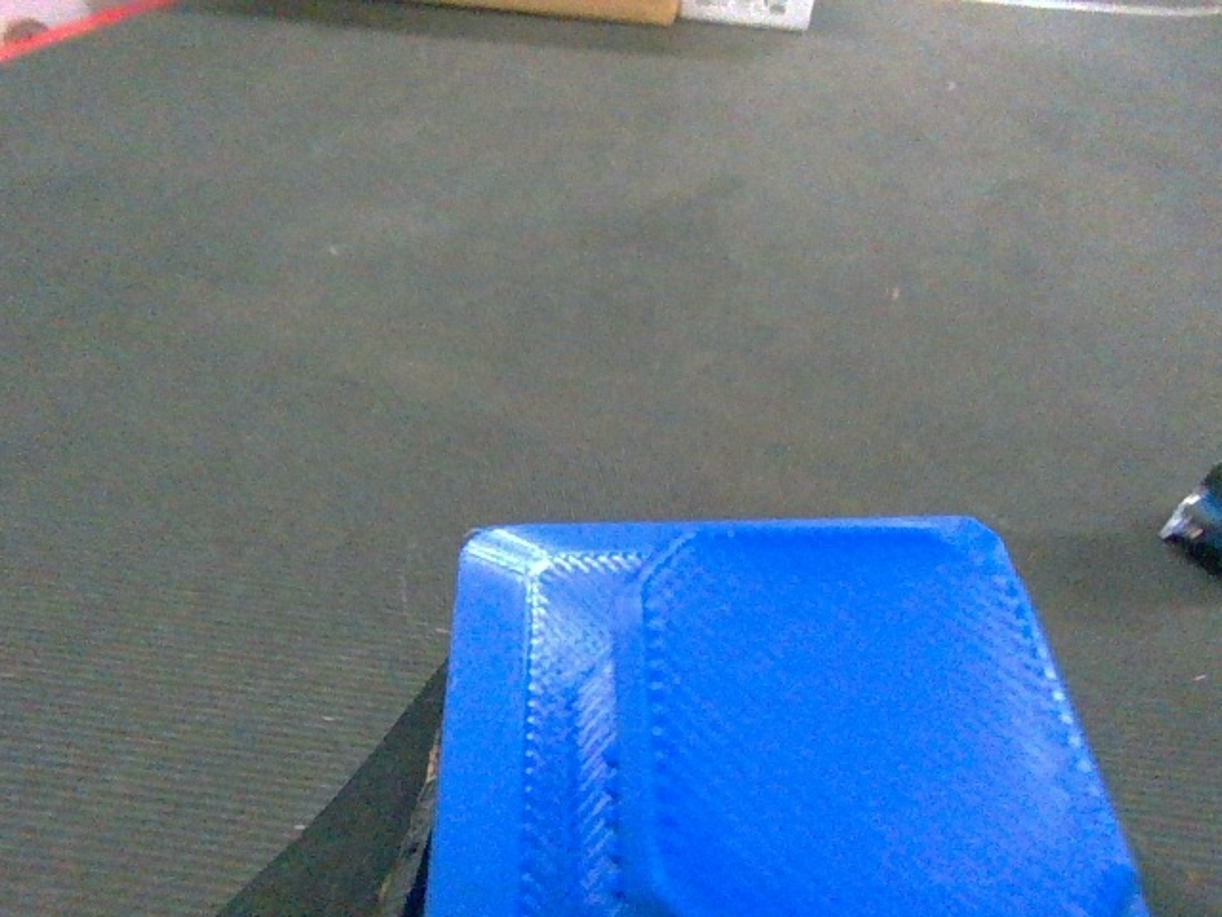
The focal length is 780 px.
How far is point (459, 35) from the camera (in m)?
0.758
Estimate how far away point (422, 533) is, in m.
0.258
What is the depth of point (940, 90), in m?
0.717
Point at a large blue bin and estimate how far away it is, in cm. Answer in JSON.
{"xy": [711, 717], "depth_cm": 5.8}
